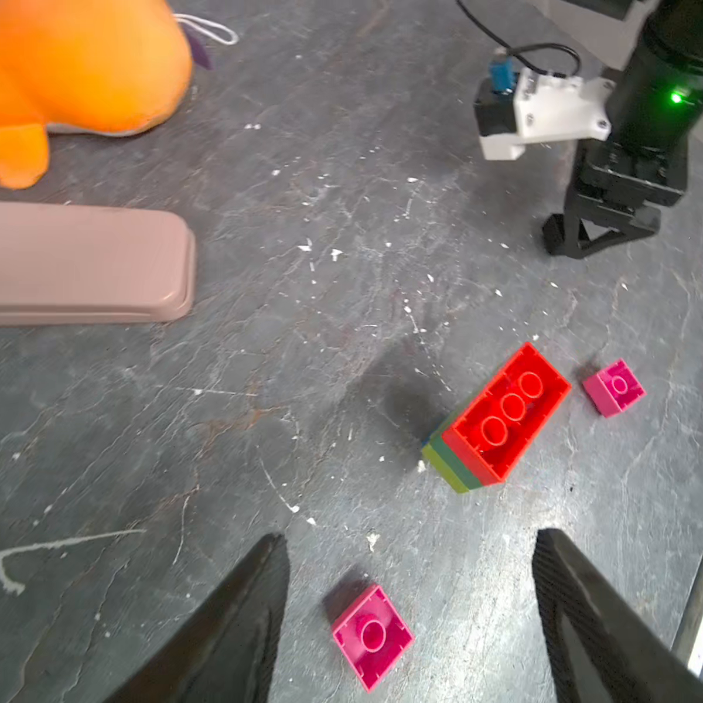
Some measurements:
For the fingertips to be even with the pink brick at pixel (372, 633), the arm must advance 0.06 m.
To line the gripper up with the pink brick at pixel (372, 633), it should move 0.02 m left and 0.13 m down.
